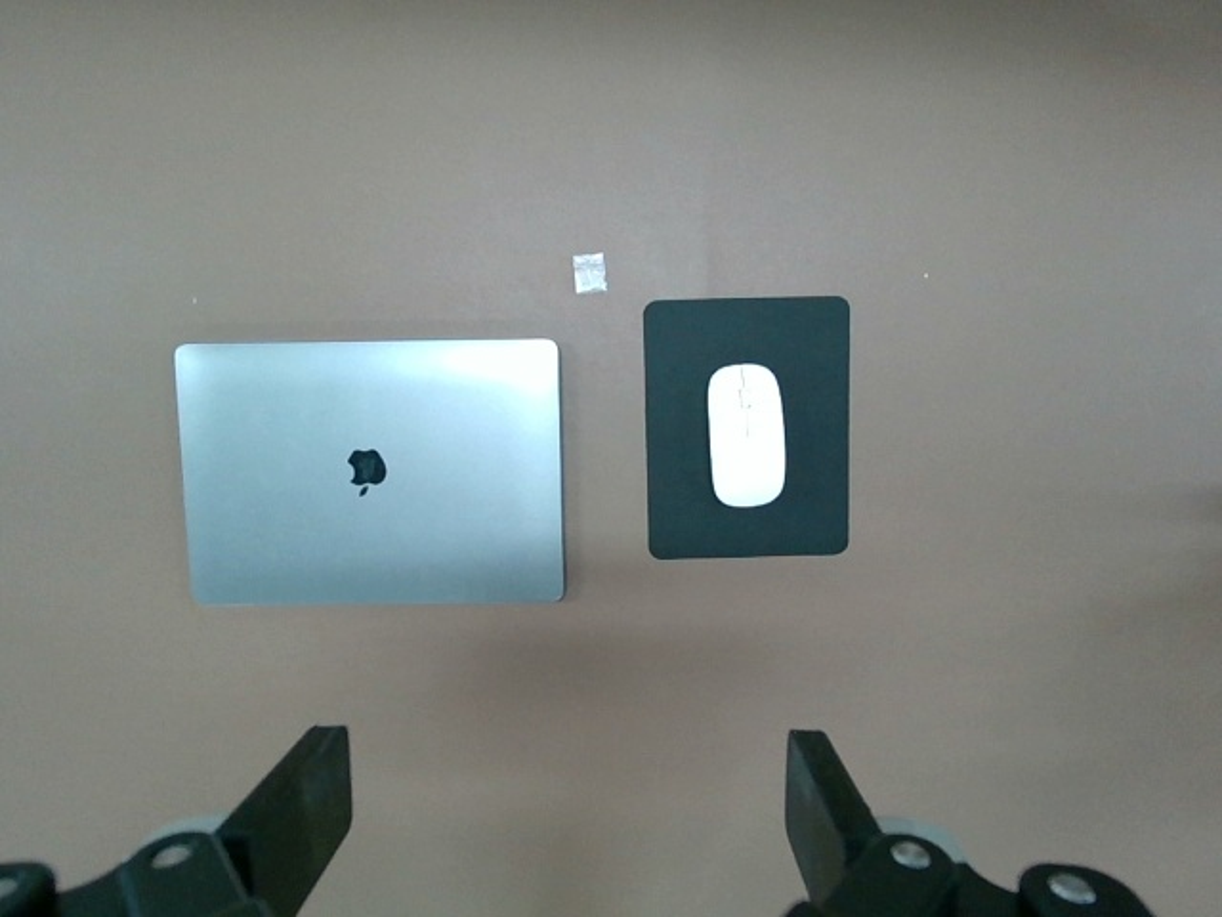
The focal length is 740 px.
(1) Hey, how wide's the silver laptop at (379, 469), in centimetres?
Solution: approx. 21.0 cm
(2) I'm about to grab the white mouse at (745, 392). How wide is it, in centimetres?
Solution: approx. 5.9 cm
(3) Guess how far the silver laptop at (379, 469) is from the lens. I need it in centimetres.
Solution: approx. 59.2 cm
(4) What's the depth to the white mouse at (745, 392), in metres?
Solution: approx. 0.580 m
